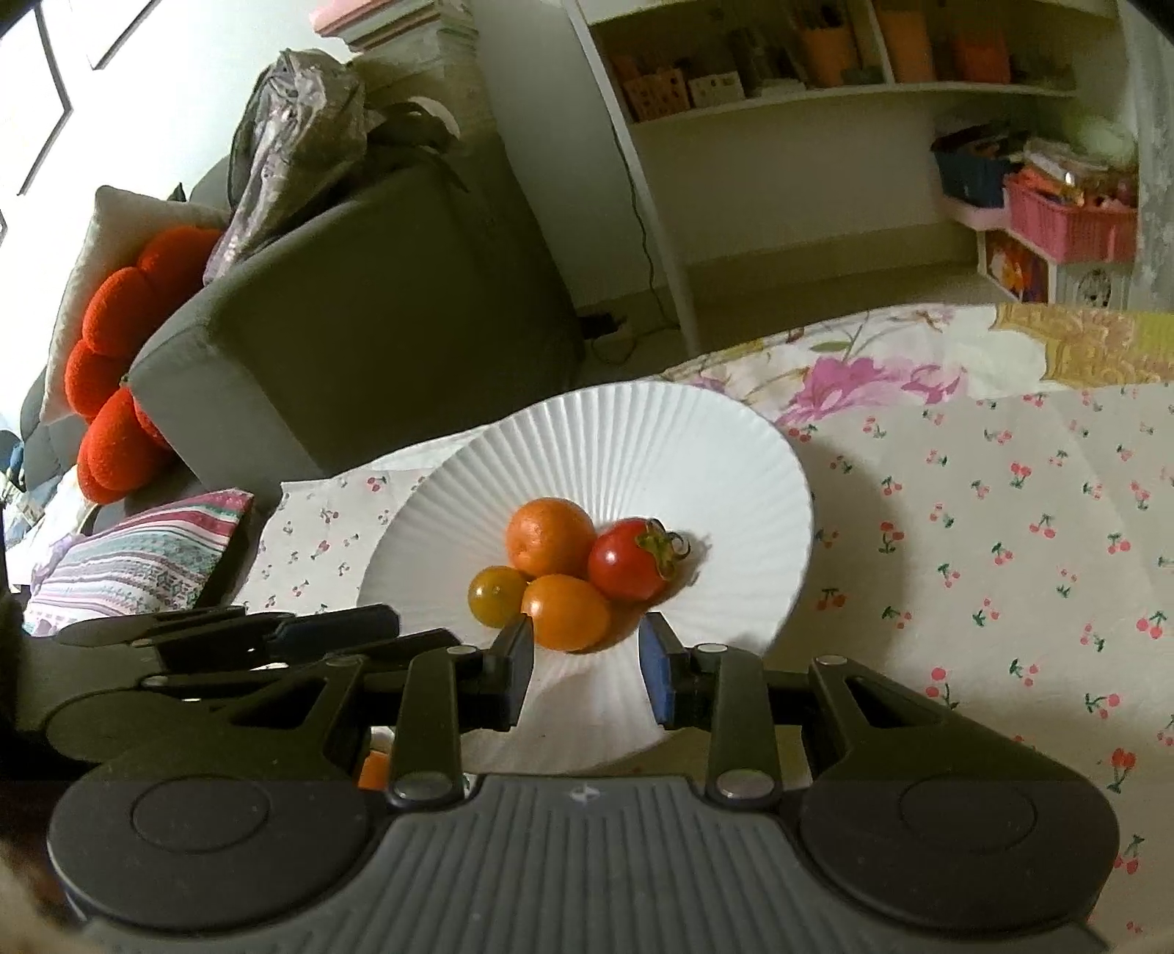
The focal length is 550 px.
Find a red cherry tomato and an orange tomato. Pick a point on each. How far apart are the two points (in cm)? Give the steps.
Red cherry tomato: at (633, 561), depth ≈ 21.8 cm
Orange tomato: at (569, 610), depth ≈ 21.5 cm
Offset across the image ≈ 3.2 cm
Depth offset = 21.8 - 21.5 = 0.3 cm
Distance = sqrt(offset across the image^2 + depth offset^2) = sqrt(3.2^2 + 0.3^2) = 3.2 cm
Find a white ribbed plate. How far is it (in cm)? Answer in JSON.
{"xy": [690, 459], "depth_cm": 25.9}
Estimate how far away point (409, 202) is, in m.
0.554
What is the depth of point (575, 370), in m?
1.064
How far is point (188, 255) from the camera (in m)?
0.563
